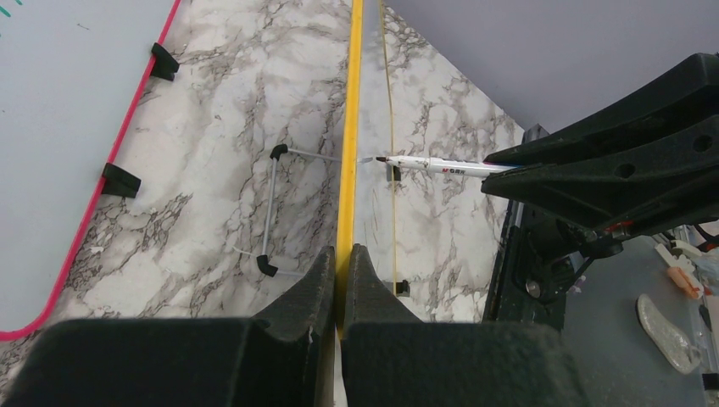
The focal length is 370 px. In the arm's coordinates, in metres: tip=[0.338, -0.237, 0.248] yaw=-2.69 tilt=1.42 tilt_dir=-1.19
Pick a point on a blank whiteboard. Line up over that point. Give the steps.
Blank whiteboard: at (75, 42)
Where the gripper would land: (233, 346)
Gap right in the picture ≈ -0.173 m
Gap up in the picture ≈ 0.198 m
Picture right, in the arm's axes = (cos(yaw), sin(yaw)) = (cos(-2.69), sin(-2.69)) = (-0.900, -0.436)
Picture up, in the arm's axes = (-sin(yaw), cos(yaw)) = (0.436, -0.900)
Move = gap right · picture right + gap up · picture up = -0.173 · (-0.900, -0.436) + 0.198 · (0.436, -0.900) = (0.242, -0.103) m
Target = tip + move = (0.338, -0.237) + (0.242, -0.103) = (0.580, -0.340) m
Distance to move = √(0.242² + (-0.103)²) = 0.263 m
Lined up before the move (within 0.02 m)? 0.263 ≥ 0.02, so no
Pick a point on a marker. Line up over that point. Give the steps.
Marker: at (465, 169)
Where the gripper would land: (233, 346)
Gap right in the picture ≈ 0.094 m
Gap up in the picture ≈ 0.087 m
Picture right, in the arm's axes = (cos(yaw), sin(yaw)) = (cos(-2.69), sin(-2.69)) = (-0.900, -0.436)
Picture up, in the arm's axes = (-sin(yaw), cos(yaw)) = (0.436, -0.900)
Move = gap right · picture right + gap up · picture up = 0.094 · (-0.900, -0.436) + 0.087 · (0.436, -0.900) = (-0.047, -0.119) m
Target = tip + move = (0.338, -0.237) + (-0.047, -0.119) = (0.291, -0.356) m
Distance to move = √((-0.047)² + (-0.119)²) = 0.128 m
Lined up before the move (within 0.02 m)? 0.128 ≥ 0.02, so no
